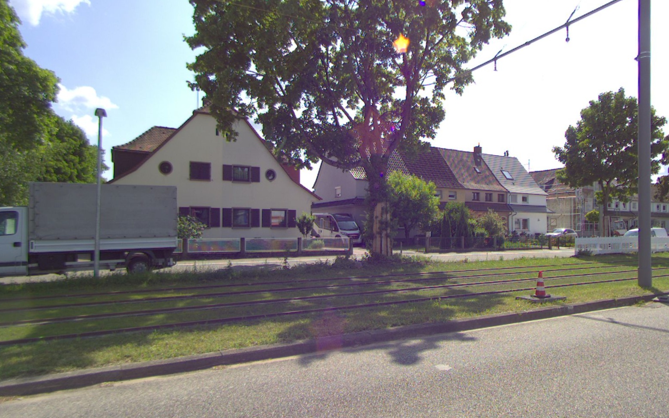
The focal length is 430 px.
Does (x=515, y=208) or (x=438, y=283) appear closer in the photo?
(x=438, y=283)

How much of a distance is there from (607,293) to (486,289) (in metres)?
2.53

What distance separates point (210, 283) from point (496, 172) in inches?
1695

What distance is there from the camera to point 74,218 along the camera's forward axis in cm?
1287

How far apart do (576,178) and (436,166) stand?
19492mm

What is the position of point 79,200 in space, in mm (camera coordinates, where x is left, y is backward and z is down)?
(7349, -12976, -225)

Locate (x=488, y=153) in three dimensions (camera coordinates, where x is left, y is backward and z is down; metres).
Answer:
(-18.84, -50.76, -6.52)

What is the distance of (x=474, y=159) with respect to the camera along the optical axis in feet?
160

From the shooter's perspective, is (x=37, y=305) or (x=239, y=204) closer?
(x=37, y=305)

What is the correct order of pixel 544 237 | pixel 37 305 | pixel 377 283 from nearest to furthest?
pixel 37 305
pixel 377 283
pixel 544 237

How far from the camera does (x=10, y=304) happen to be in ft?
28.5

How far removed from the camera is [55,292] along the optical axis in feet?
33.2

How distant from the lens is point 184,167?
27538 millimetres

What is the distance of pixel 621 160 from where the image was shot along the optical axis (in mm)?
23131

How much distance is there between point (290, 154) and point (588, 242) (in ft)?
57.4

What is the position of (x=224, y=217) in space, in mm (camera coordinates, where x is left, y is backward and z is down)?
(7118, -28476, 572)

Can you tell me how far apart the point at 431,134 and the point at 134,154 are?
1896 cm

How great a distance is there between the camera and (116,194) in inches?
527

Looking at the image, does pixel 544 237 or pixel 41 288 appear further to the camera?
pixel 544 237

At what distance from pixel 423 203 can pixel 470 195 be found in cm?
1135

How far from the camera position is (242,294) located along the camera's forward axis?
980 centimetres

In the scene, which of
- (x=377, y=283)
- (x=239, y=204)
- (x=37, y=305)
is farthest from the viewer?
(x=239, y=204)

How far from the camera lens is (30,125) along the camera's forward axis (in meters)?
13.4
